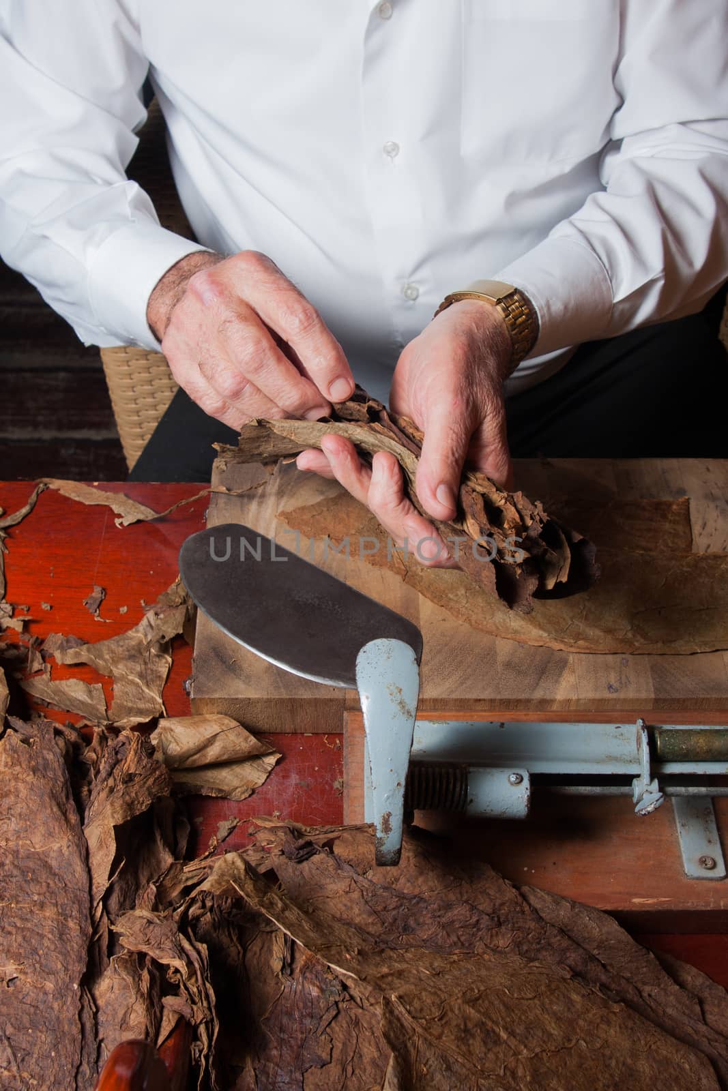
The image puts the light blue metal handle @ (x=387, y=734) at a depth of 66 centimeters.
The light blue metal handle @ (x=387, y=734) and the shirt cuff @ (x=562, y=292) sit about 40 centimeters from each other.
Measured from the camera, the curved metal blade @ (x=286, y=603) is 83 centimeters away.
